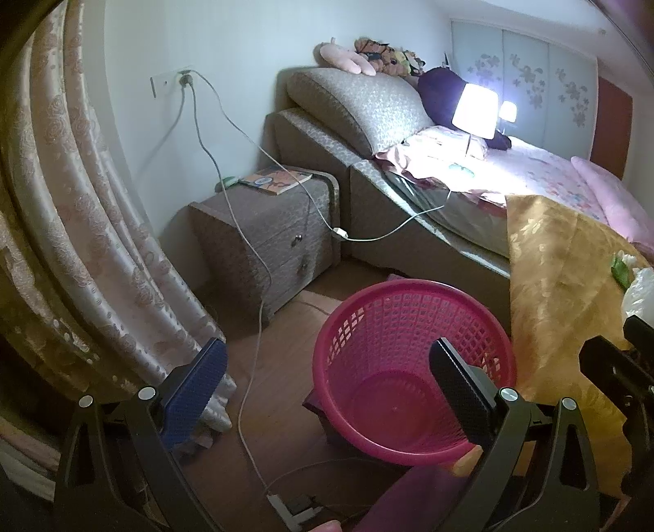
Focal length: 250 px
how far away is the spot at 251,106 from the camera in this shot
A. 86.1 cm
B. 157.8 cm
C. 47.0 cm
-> A
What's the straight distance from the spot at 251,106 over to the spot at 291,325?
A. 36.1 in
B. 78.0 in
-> A
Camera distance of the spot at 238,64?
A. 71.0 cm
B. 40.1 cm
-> A
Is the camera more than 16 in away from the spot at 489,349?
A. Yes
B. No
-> B
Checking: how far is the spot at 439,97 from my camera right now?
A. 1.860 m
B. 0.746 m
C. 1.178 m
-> C
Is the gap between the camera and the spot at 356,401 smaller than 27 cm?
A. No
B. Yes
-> A
